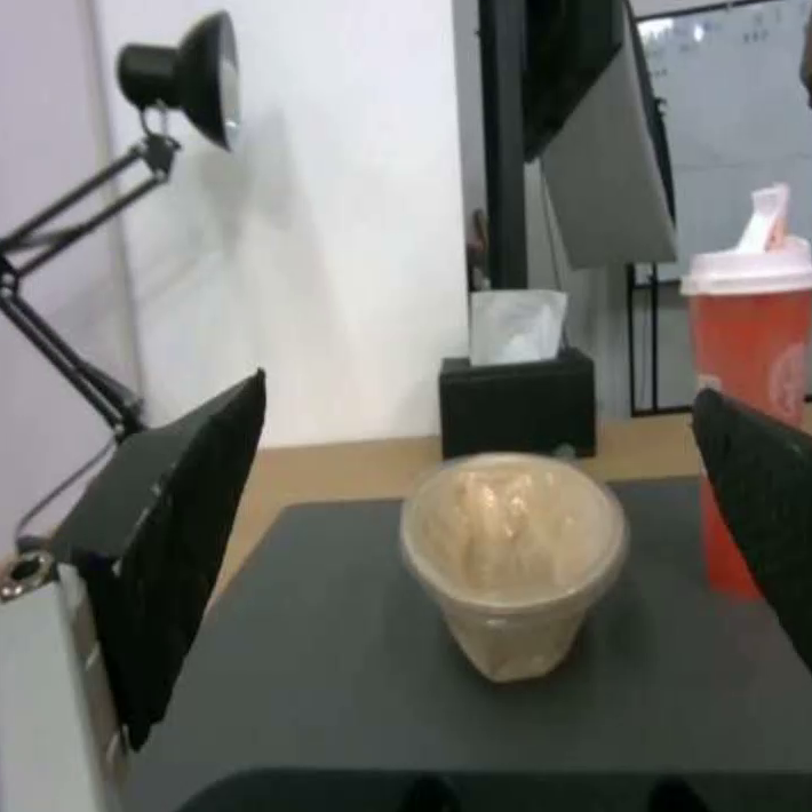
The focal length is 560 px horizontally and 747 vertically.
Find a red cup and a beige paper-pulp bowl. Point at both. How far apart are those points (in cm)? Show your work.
Red cup: at (756, 363), depth ≈ 36.6 cm
Beige paper-pulp bowl: at (509, 555), depth ≈ 43.6 cm
Difference across the image ≈ 18.8 cm
Depth difference = 43.6 - 36.6 = 7.0 cm
Straight-line distance = sqrt(difference across the image^2 + depth difference^2) = sqrt(18.8^2 + 7.0^2) = 20.1 cm
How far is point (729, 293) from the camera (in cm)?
36.4
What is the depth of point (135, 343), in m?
0.888
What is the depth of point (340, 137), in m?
0.832
